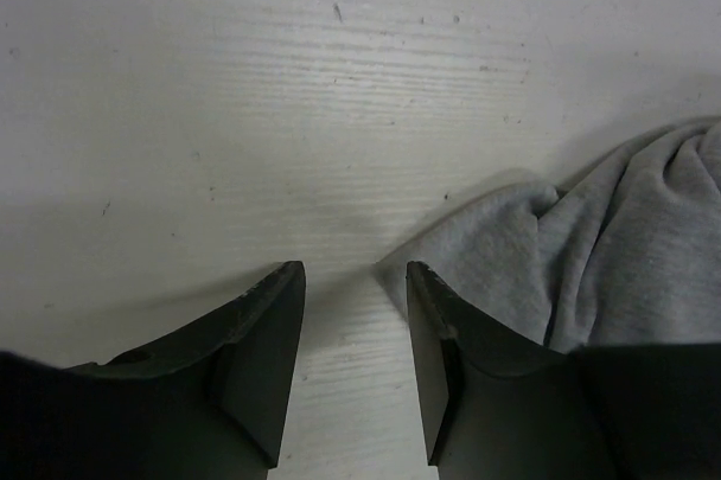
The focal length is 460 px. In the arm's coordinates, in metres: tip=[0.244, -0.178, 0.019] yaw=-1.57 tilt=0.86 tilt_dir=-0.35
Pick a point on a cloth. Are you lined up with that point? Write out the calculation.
Cloth: at (640, 255)
Going straight down, the gripper lands at: (342, 266)
Error right in the image: about 0.098 m
Error up in the image: about 0.003 m
Image right, in the arm's axes = (cos(yaw), sin(yaw)) = (cos(-1.57), sin(-1.57)) = (0.001, -1.000)
Image up, in the arm's axes = (-sin(yaw), cos(yaw)) = (1.000, 0.001)
Move = error right * image right + error up * image up = 0.098 * (0.001, -1.000) + 0.003 * (1.000, 0.001) = (0.003, -0.098) m
New position = tip + move = (0.244, -0.178) + (0.003, -0.098) = (0.247, -0.276) m
Distance to move = sqrt(0.003^2 + (-0.098)^2) = 0.098 m
Lined up (within 0.02 m)? 0.098 >= 0.02, so no
